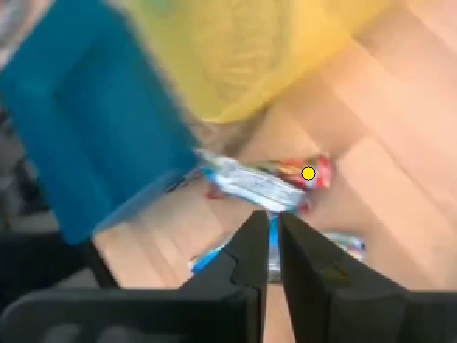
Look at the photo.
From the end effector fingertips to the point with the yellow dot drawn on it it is 17.9 centimetres.
